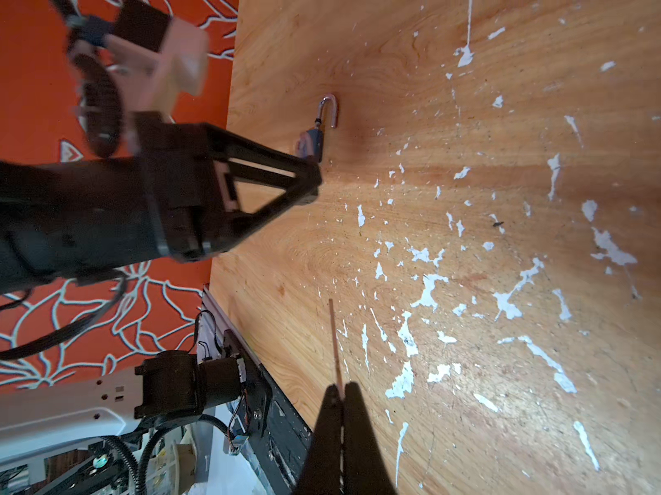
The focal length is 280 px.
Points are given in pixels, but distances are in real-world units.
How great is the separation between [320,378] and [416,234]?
0.187 metres

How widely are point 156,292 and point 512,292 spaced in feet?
2.375

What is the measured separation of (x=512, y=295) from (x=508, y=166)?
73 mm

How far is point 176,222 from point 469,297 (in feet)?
0.580

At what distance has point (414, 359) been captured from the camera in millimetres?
212

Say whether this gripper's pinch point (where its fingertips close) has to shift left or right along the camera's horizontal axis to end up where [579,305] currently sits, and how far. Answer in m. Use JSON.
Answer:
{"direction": "right", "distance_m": 0.122}

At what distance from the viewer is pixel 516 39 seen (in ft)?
0.528

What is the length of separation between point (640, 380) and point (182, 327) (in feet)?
2.612

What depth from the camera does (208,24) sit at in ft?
2.015

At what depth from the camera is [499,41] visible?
0.553ft

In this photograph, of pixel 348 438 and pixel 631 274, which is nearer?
pixel 348 438

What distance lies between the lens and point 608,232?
0.417 ft

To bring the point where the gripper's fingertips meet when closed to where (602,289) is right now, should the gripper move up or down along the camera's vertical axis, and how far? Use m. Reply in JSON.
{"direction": "up", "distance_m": 0.029}

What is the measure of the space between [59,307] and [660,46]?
849mm

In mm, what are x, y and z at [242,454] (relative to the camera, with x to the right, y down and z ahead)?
(-141, 314, 466)

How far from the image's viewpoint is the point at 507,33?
6.49 inches

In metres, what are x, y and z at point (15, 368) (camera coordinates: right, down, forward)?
(-0.591, 0.214, 0.558)

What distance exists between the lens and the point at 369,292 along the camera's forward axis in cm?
25.3

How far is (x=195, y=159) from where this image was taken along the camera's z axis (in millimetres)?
152

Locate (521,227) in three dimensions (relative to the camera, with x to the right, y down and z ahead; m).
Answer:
(0.112, -0.011, 0.157)

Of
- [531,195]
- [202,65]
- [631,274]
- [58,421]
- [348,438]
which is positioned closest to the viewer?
[348,438]

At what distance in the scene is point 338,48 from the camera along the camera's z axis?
1.001 ft

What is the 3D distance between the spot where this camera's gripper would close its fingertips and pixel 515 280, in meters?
0.126

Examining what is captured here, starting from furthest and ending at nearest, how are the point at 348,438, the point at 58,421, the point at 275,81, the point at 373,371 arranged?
the point at 275,81 > the point at 58,421 > the point at 373,371 > the point at 348,438

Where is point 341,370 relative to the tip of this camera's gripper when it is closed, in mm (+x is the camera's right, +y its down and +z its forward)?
(8, 66, 184)

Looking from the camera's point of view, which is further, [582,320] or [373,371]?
[373,371]

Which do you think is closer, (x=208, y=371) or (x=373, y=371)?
(x=373, y=371)
